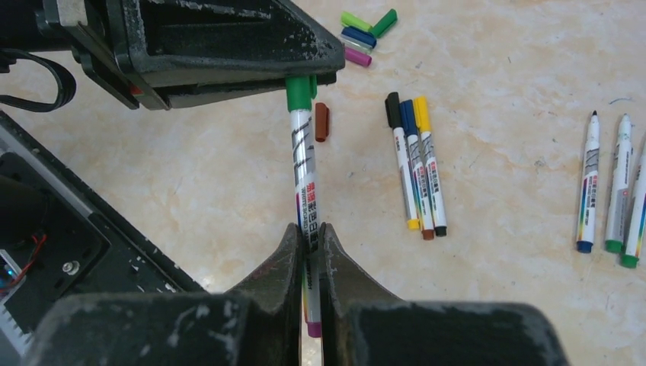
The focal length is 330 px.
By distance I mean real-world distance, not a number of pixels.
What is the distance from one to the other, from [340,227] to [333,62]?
0.186m

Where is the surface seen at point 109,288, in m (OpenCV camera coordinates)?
(-0.204, 0.099, 0.311)

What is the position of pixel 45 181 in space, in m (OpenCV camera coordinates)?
(-0.314, -0.004, 0.367)

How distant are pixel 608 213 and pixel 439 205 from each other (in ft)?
0.442

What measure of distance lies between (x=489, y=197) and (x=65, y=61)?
1.776ft

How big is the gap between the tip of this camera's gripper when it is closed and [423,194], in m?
0.169

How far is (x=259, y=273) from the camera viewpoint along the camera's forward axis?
0.294 ft

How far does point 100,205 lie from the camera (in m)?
0.351

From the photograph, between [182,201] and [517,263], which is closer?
[517,263]

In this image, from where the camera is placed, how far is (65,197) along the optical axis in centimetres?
35.7

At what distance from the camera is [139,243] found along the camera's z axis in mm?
328

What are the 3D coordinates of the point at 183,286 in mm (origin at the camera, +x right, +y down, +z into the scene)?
(-131, 94, 306)

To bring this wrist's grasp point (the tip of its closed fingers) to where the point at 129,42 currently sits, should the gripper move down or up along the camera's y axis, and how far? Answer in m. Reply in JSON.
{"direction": "up", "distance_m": 0.067}

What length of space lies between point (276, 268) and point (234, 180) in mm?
257

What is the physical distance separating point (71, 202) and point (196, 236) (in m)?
0.156

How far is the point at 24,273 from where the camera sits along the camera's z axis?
0.319 meters

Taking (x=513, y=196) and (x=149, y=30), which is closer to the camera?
(x=149, y=30)

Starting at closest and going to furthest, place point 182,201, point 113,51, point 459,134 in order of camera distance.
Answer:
point 113,51, point 459,134, point 182,201

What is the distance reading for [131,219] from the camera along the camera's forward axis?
13.32 inches

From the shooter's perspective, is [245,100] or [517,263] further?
[245,100]

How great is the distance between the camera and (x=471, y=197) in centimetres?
29.3

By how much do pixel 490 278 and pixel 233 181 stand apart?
0.825ft

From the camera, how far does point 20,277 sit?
31.8cm

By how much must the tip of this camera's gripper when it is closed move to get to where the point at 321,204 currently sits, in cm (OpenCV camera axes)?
(0.2, -0.2, 16.3)

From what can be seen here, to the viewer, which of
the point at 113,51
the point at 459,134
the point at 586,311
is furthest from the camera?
the point at 459,134

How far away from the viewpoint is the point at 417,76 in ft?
1.141

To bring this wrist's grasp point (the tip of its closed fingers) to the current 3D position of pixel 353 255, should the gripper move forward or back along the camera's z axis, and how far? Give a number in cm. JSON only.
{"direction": "forward", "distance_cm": 14.2}
